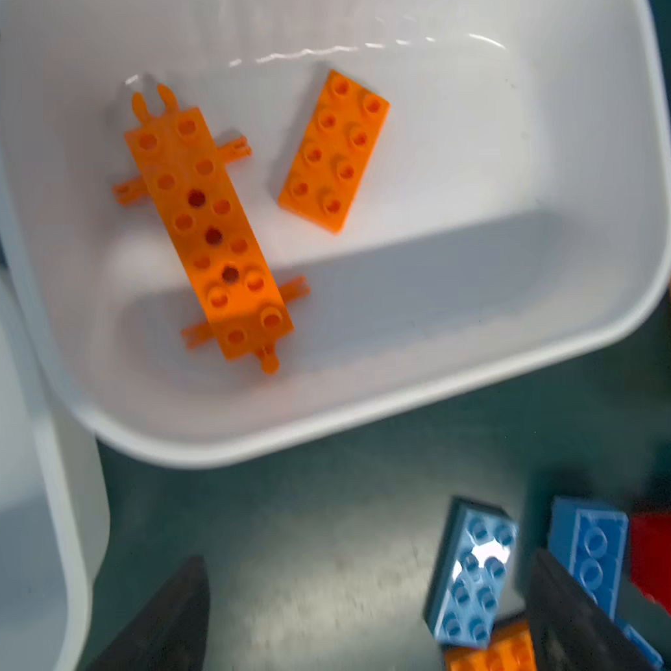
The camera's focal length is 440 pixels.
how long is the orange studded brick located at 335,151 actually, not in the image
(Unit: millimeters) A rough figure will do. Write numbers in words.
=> Sixty-three millimetres.
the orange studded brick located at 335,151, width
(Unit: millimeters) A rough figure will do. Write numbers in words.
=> Thirty-one millimetres.
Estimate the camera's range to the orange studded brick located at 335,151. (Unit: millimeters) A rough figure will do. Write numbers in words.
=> One hundred ninety-seven millimetres.
